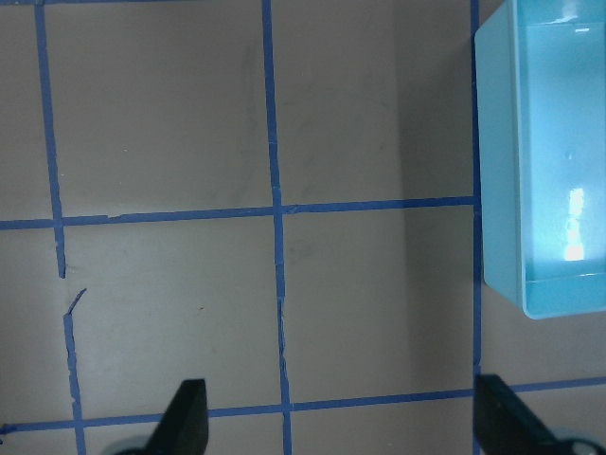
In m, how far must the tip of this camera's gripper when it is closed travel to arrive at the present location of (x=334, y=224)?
0.365

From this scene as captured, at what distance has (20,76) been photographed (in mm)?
478

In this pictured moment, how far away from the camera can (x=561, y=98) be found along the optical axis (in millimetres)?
522

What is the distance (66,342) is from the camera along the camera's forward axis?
512mm

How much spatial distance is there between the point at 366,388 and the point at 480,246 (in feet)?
0.727

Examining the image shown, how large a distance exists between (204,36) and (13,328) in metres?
0.398

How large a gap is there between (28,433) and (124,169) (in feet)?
1.102

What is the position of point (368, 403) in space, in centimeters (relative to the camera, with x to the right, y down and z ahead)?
(7.9, 21.7, 54.5)

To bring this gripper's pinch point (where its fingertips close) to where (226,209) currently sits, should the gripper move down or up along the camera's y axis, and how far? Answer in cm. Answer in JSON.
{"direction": "up", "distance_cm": 7.9}

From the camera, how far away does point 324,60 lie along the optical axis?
1.637 ft

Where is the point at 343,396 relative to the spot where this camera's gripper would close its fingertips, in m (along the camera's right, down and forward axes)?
(0.035, 0.150, 0.382)

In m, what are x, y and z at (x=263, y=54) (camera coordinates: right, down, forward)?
(-0.046, -0.194, 0.494)

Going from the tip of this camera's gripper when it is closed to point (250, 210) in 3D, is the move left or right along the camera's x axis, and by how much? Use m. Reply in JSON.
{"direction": "left", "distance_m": 0.075}

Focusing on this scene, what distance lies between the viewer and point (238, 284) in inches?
20.41

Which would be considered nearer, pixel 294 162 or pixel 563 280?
pixel 294 162

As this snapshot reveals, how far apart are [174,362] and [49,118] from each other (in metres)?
0.311

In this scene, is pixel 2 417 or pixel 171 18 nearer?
pixel 171 18

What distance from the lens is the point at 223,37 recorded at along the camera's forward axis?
1.604 feet

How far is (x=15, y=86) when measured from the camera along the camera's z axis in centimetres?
47.9

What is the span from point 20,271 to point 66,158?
140 mm

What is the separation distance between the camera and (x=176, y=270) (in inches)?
20.15

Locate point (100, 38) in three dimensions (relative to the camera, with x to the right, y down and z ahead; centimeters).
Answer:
(-22.3, -20.7, 48.0)

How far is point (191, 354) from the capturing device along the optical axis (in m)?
0.523

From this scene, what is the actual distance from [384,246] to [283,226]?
0.123m
